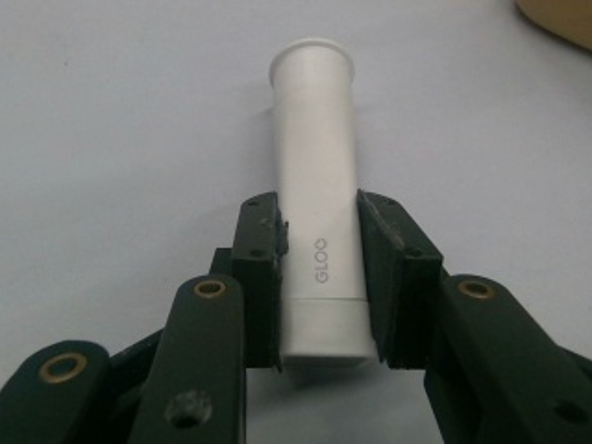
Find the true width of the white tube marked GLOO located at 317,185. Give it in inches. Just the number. 0.7
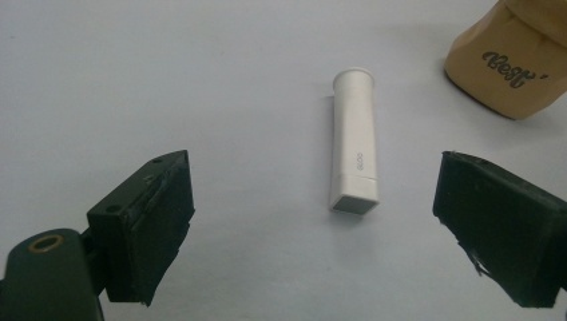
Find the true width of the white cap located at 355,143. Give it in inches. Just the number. 0.9
